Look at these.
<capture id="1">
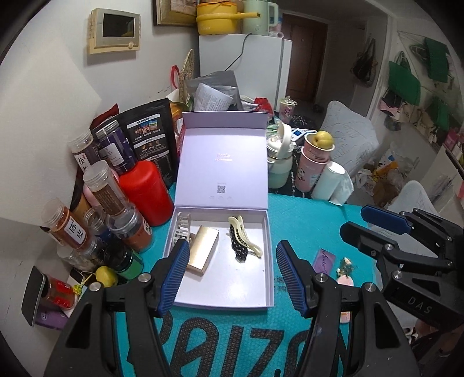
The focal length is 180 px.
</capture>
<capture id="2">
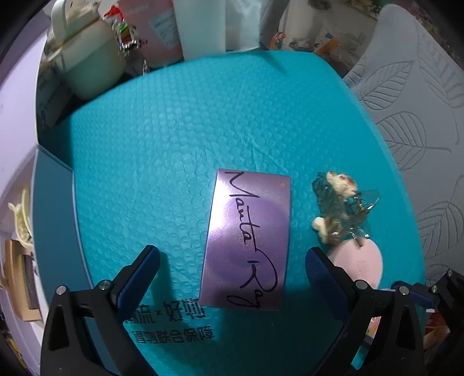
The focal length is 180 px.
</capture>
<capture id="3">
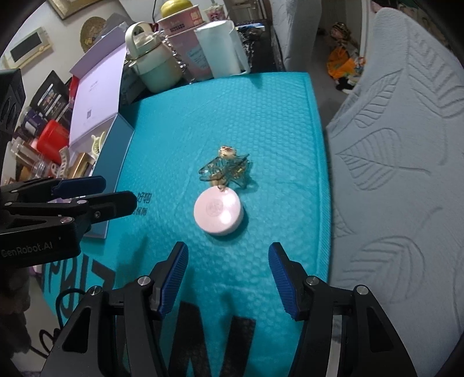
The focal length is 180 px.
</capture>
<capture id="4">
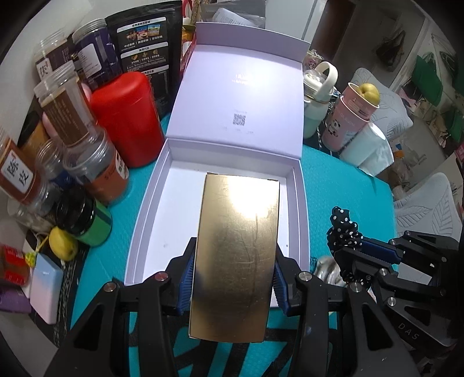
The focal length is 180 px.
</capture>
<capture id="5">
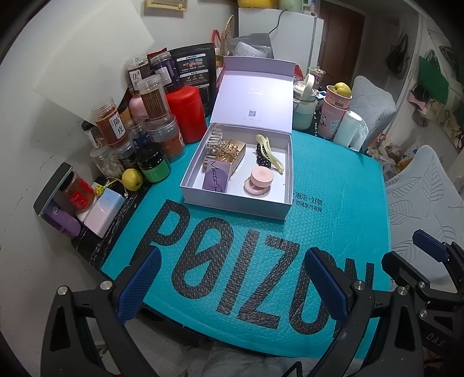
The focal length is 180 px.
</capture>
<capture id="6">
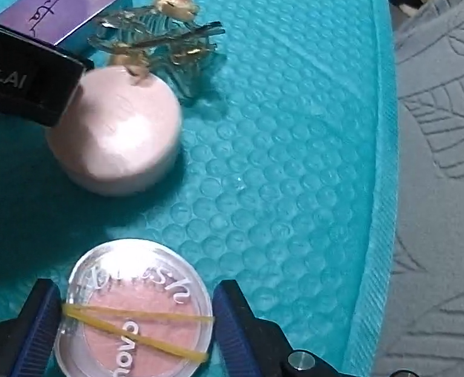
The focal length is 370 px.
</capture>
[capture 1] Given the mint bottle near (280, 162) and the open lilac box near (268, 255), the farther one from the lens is the mint bottle.
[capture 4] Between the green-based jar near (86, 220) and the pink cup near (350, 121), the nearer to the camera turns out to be the green-based jar.
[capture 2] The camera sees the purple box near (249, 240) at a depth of 101 mm.
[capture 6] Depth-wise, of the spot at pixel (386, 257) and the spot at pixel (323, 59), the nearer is the spot at pixel (386, 257).
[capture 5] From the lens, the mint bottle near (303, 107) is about 461 mm away.
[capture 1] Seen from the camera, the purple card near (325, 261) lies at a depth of 362 mm.
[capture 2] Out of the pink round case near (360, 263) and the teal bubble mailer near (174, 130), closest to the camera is the pink round case.
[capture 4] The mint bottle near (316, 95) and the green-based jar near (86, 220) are 431 mm apart.
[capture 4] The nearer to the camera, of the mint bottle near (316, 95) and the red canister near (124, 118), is the red canister.
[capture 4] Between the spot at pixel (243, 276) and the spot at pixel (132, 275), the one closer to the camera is the spot at pixel (243, 276).
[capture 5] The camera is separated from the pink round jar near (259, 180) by 368 mm.
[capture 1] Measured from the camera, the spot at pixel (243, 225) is 402 mm away.
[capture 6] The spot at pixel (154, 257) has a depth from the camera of 118 mm.
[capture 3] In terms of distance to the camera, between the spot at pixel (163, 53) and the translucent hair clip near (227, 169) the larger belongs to the spot at pixel (163, 53).
